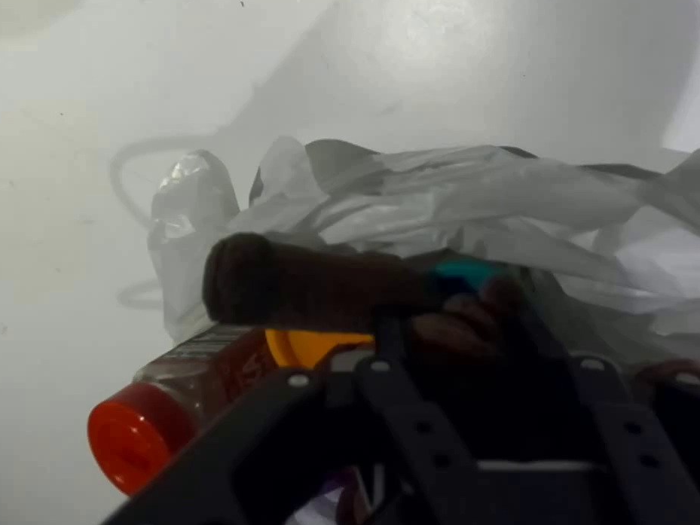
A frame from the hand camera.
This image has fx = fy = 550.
I need to know: is the spot at [336, 129] nearer the camera than the spot at [573, 144] is? -> no
From the camera's point of view, which is nearer: the spot at [52, 303] or the spot at [698, 114]? Tell me briefly. -> It's the spot at [698, 114].
Between the spot at [251, 404] and the spot at [52, 303], how far is it? Tell me briefly. -> Best guess: 33.0cm.
Of the two, the spot at [246, 131] and the spot at [251, 404], which is closest to the camera? Tell me briefly. -> It's the spot at [251, 404].
